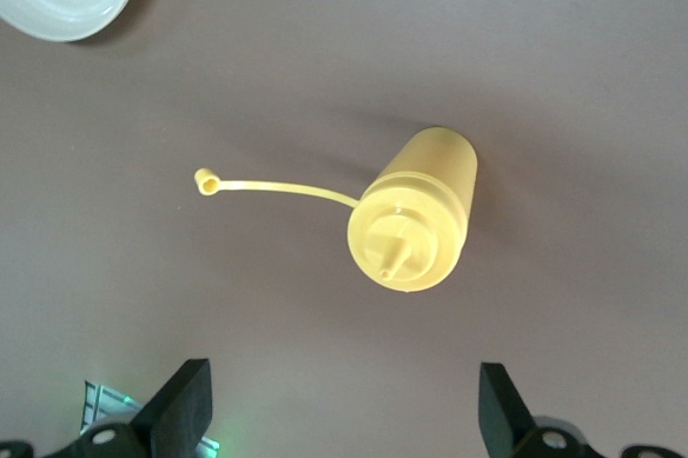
Q: Does the hand's line of travel pass the yellow bottle at pixel (409, 220) at a distance of 2.8 cm or less? True or false?
A: False
Q: The yellow bottle at pixel (409, 220): still ahead of the fingertips after they advance 16 cm in the direction they face? True or false?
A: False
